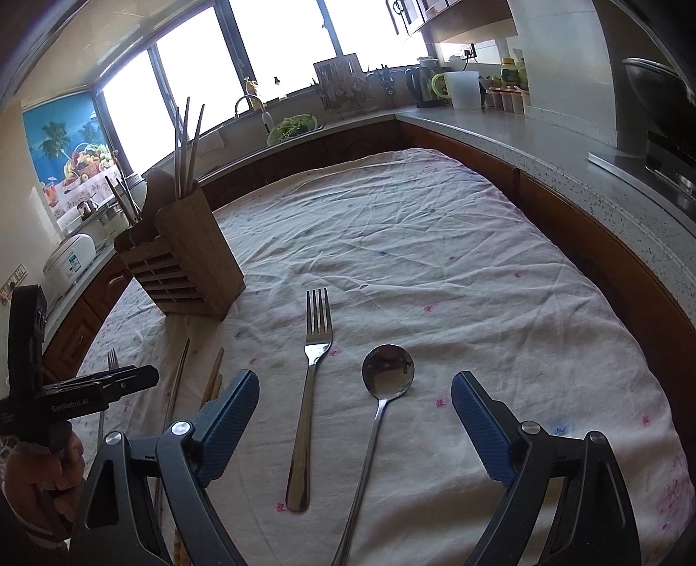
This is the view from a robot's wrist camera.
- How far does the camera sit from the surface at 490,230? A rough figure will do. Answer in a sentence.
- Seen from the camera, the surface at 490,230 lies at a depth of 26 centimeters.
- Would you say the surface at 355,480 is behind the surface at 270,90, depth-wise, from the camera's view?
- no
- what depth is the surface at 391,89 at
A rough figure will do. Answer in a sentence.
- From the lens, the surface at 391,89 is about 118 centimeters away.
